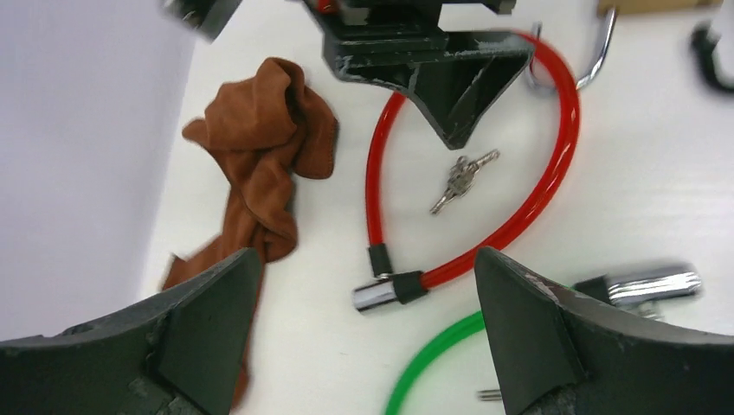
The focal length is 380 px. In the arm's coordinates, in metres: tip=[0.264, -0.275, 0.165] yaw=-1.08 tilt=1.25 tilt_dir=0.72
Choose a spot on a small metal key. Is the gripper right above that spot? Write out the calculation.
Small metal key: at (462, 173)
Going straight down, the gripper lands at: (491, 284)
Error right in the picture: about -0.012 m
Error up in the picture: about 0.087 m
Picture right, in the arm's axes = (cos(yaw), sin(yaw)) = (cos(-1.08), sin(-1.08)) = (0.471, -0.882)
Picture up, in the arm's axes = (-sin(yaw), cos(yaw)) = (0.882, 0.471)
Move = error right * picture right + error up * picture up = -0.012 * (0.471, -0.882) + 0.087 * (0.882, 0.471) = (0.071, 0.052) m
New position = tip + move = (0.264, -0.275) + (0.071, 0.052) = (0.335, -0.223) m
Distance to move = sqrt(0.071^2 + 0.052^2) = 0.088 m
Lined up (within 0.02 m)? 0.088 >= 0.02, so no
